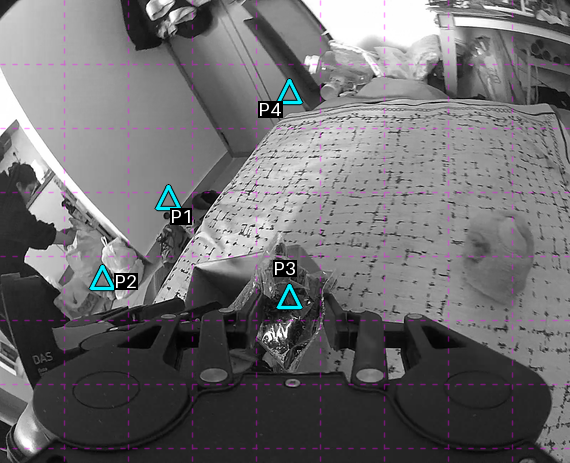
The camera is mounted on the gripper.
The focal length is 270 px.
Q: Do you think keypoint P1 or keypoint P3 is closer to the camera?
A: Keypoint P3
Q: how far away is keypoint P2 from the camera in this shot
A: 1.21 meters
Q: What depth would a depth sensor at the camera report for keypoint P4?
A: 1.22 meters
